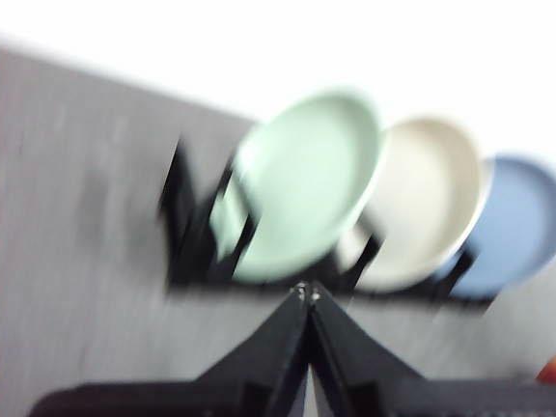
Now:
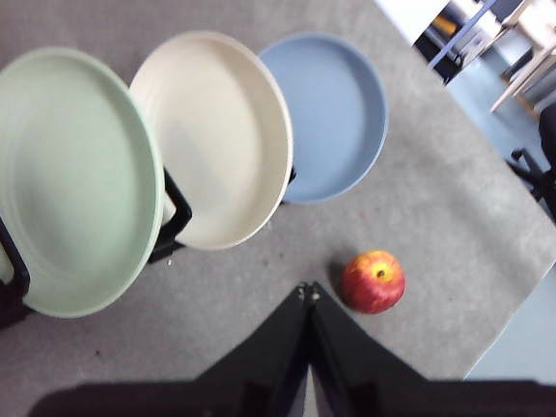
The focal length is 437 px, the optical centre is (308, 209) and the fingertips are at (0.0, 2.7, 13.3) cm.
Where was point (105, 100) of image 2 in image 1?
[350, 126]
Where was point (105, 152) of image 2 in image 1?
[335, 164]
